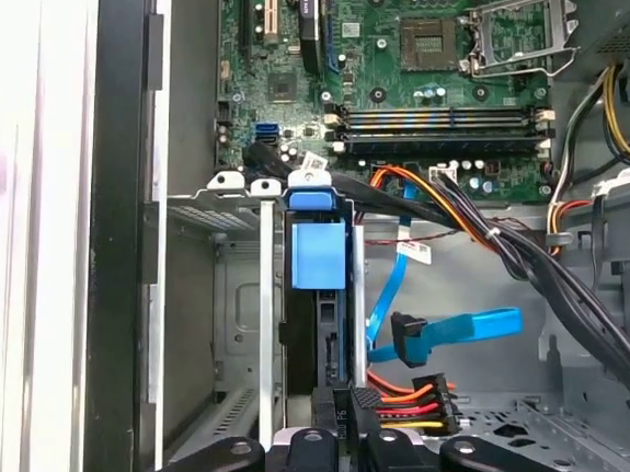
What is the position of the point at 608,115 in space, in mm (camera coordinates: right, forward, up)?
(197, 290, 81)

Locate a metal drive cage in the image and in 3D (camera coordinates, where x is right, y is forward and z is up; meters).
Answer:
[241,302], at (-0.055, 0.327, -0.050)

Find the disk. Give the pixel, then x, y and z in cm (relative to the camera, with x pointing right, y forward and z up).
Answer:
[320, 302], at (0.2, 17.6, -2.7)

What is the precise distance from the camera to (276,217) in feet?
0.602

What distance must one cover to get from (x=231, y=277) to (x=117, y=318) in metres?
0.171

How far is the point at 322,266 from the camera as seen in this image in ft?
0.568

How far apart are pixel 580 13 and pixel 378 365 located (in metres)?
0.279

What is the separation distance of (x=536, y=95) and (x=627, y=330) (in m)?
0.178

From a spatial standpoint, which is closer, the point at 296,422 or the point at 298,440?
the point at 298,440

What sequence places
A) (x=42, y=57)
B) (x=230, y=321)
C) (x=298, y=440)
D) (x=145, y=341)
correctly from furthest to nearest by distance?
(x=42, y=57), (x=230, y=321), (x=145, y=341), (x=298, y=440)

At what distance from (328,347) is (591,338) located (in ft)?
0.409

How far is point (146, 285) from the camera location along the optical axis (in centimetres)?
16.4

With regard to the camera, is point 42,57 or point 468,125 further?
point 42,57

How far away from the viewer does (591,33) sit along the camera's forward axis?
0.277 m

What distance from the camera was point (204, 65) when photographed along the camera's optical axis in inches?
11.33

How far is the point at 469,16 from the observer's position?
31.9 cm

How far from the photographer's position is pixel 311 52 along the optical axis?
0.272 m

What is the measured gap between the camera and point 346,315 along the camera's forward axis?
0.595ft

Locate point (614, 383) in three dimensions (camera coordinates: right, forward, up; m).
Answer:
(0.177, 0.253, -0.087)
